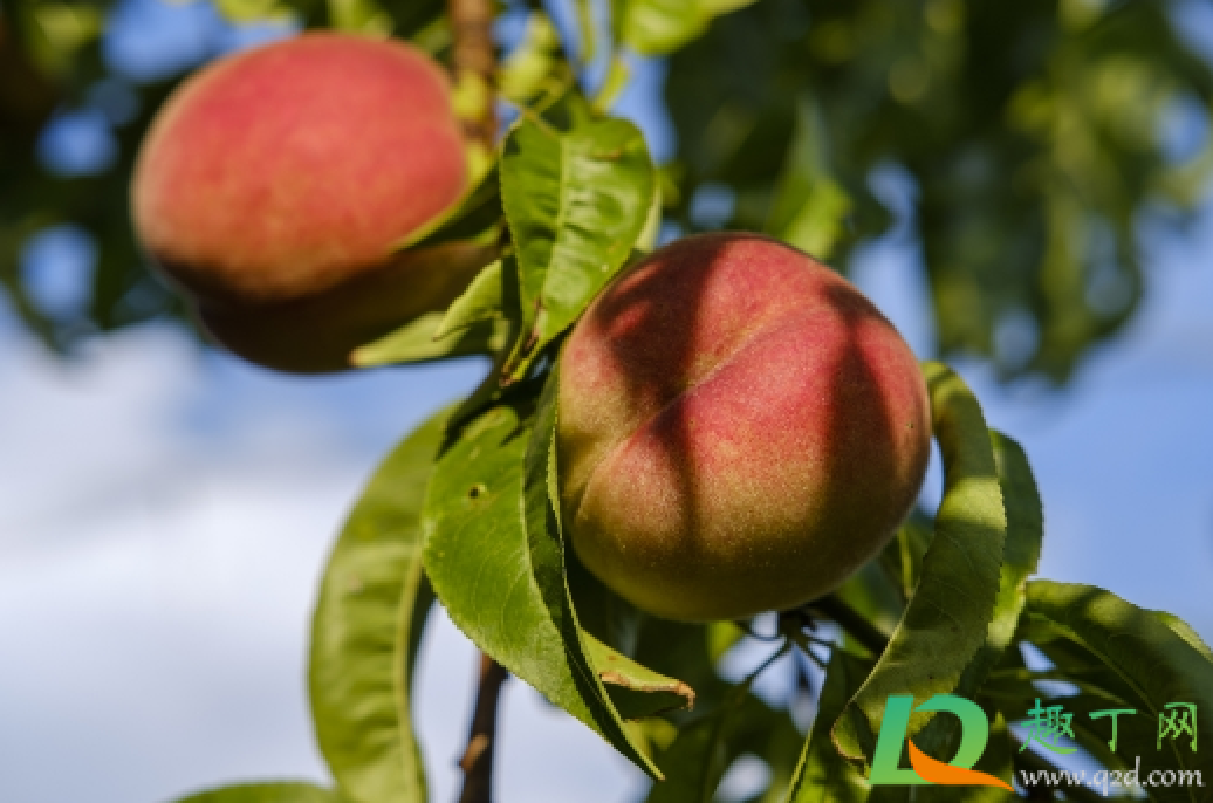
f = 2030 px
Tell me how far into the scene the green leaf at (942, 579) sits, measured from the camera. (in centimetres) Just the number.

35.2

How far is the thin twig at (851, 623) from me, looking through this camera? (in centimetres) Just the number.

40.4

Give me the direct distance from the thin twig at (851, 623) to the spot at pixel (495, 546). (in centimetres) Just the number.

8.1

